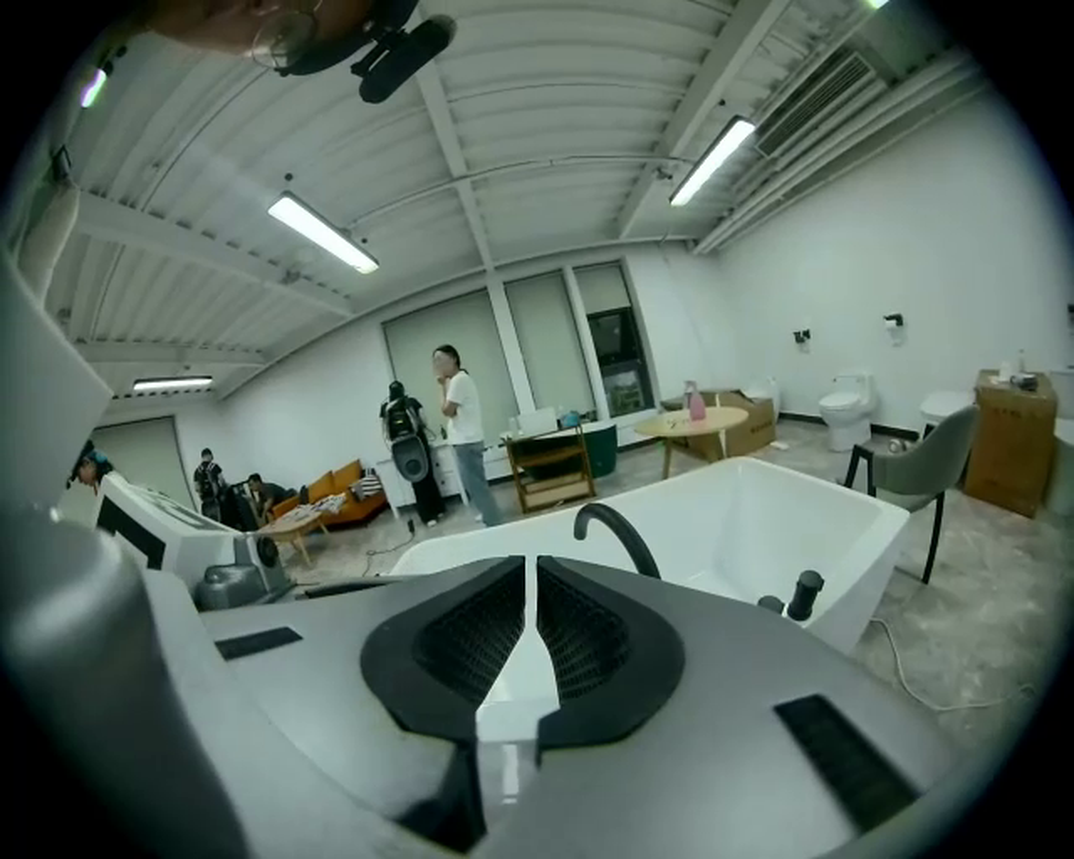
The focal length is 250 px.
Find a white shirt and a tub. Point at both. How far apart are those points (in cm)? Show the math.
White shirt: pixel (464, 428), depth ≈ 181.3 cm
Tub: pixel (735, 529), depth ≈ 83.0 cm
Difference in the image plane ≈ 138.5 cm
Depth difference = 181.3 - 83.0 = 98.3 cm
Total distance = sqrt(difference in the image plane^2 + depth difference^2) = sqrt(138.5^2 + 98.3^2) = 169.8 cm
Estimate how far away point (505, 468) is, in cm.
311.5
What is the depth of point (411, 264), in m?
2.39
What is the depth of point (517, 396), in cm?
301.5
